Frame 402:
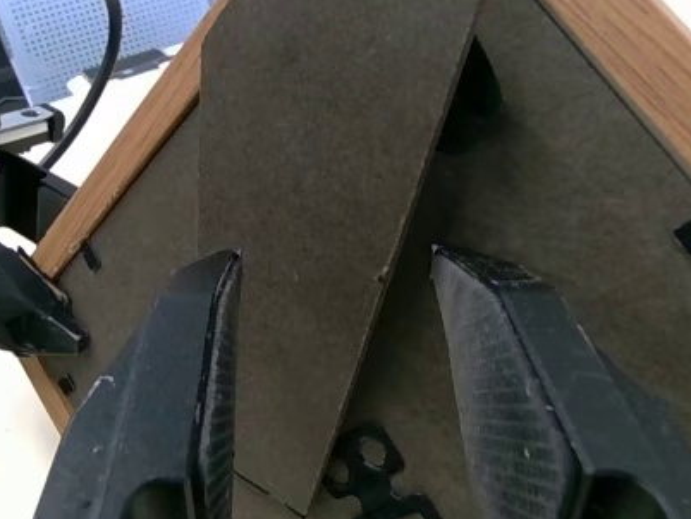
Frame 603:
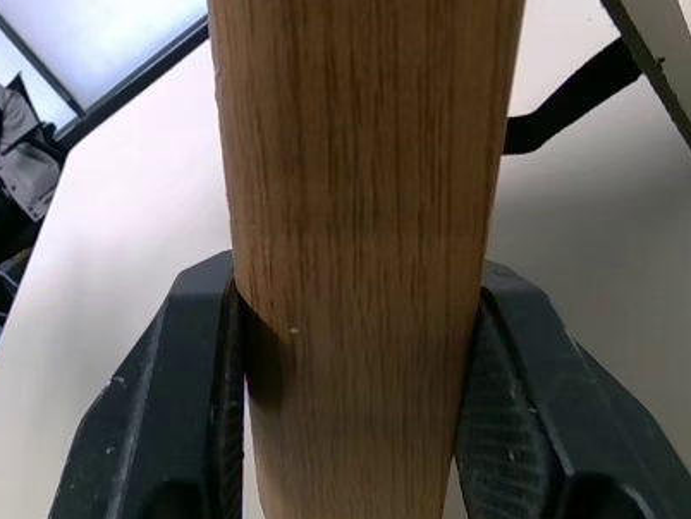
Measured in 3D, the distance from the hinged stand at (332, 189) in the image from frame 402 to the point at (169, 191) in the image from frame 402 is 54 millimeters.
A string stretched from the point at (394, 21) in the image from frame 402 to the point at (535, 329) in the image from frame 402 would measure 49 millimeters.
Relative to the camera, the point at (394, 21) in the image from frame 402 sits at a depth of 98 millimeters.
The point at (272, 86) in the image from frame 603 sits 62 millimeters from the camera.
